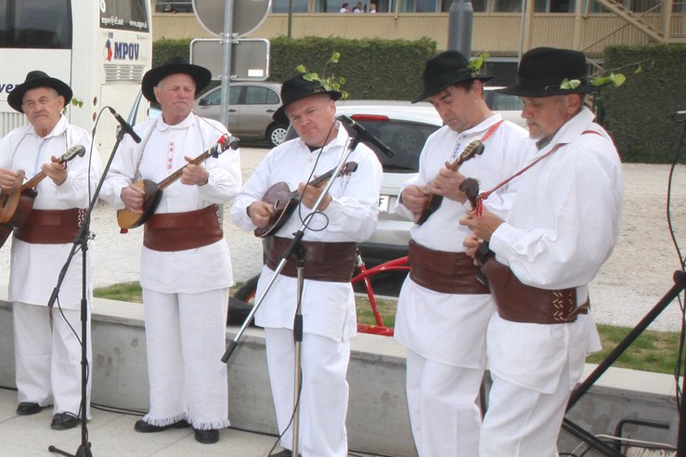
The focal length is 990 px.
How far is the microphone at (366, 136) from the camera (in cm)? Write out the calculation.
Opposite edges: (338, 115), (390, 157)
Actual size across the view ≈ 26.0 cm
Size in pixels = √((390 − 338)² + (157 − 115)²) = 67 px
Distance from the camera = focal length × actual size ÷ size in pixels = 990 × 26.0 ÷ 67 = 384.2 cm
